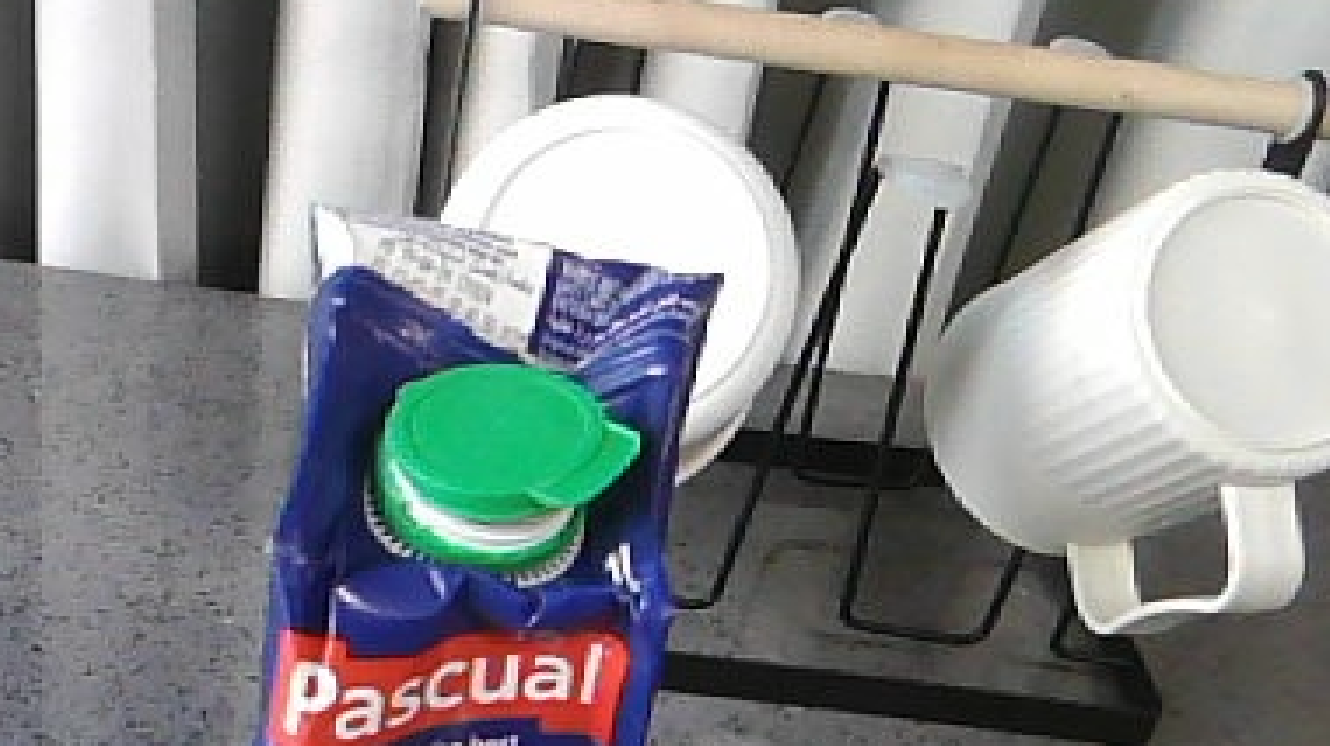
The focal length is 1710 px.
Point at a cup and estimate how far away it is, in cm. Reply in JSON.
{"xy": [1202, 355], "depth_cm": 40.3}
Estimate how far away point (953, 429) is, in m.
0.474
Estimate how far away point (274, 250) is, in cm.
64.6
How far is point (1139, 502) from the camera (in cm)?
43.0
